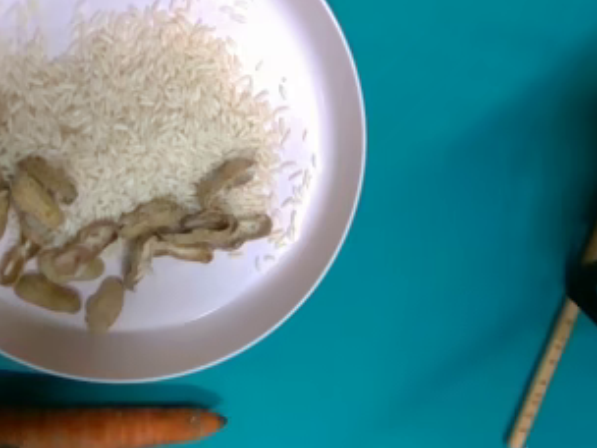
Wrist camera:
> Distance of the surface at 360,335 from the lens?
That's 29.9 cm.
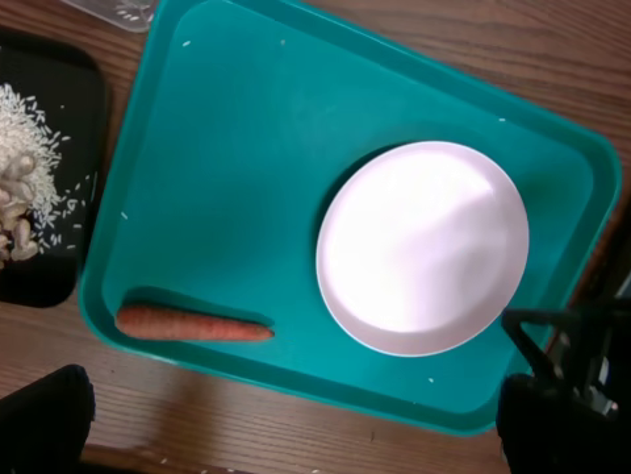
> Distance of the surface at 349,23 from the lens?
That's 31.5 cm.
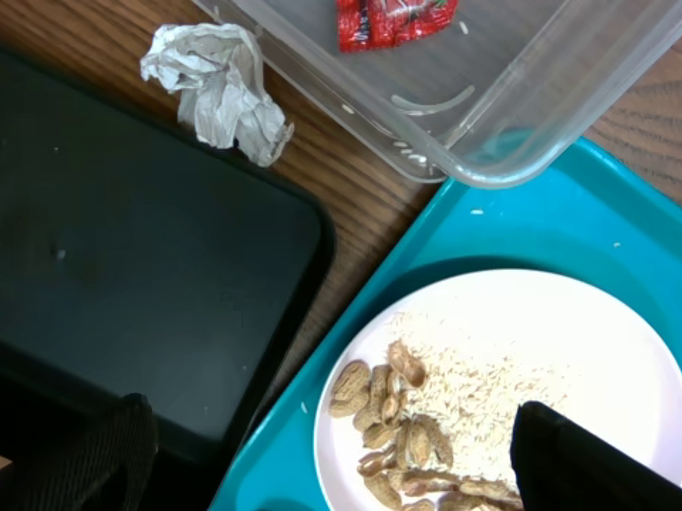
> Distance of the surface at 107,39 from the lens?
That's 22.4 cm.
